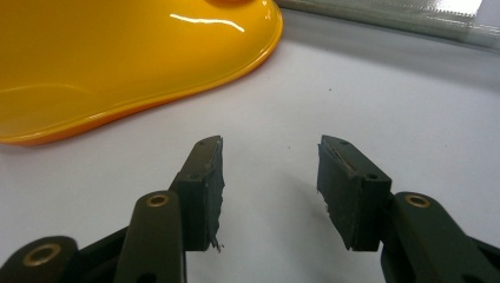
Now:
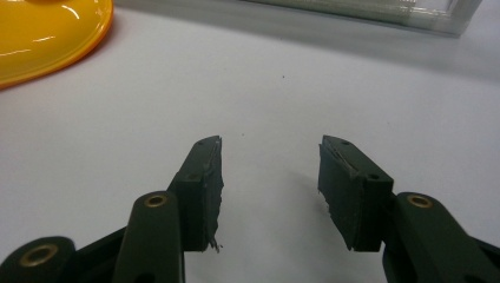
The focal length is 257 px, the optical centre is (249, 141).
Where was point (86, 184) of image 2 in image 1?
[132, 186]
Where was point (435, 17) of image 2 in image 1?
[497, 34]
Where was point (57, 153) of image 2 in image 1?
[103, 152]
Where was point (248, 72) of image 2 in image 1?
[294, 82]
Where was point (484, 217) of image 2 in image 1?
out of view
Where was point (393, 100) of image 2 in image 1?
[450, 122]
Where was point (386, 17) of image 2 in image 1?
[441, 32]
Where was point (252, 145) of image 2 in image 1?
[300, 159]
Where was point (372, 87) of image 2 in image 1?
[426, 106]
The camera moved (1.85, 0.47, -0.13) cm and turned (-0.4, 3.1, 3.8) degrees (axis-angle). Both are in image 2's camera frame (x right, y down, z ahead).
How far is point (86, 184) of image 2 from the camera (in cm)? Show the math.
Same point in image 1: (132, 186)
Lens distortion: small
With the camera's turn undone = (132, 186) rotated by (0.4, -3.1, -3.8) degrees = (118, 194)
Shift in x = 118 - 86 = 32 px
Pixels from centre = 118 - 249 = -131 px
Depth = (focal length × move right - pixels from centre × move ahead) / shift = (257 × 1.85 - (-131) × (-0.13)) / 32 = (475.45 - 17.03) / 32 = 458.42 / 32 = 14.3 cm
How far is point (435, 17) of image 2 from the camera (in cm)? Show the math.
Same point in image 1: (497, 34)
Lens distortion: small
With the camera's turn undone = (497, 34) rotated by (0.4, -3.1, -3.8) degrees = (465, 22)
Shift in x = 465 - 435 = 30 px
Pixels from centre = 465 - 249 = 216 px
Depth = (focal length × move right - pixels from centre × move ahead) / shift = (257 × 1.85 - 216 × (-0.13)) / 30 = (475.45 - (-28.08)) / 30 = 503.53 / 30 = 16.8 cm
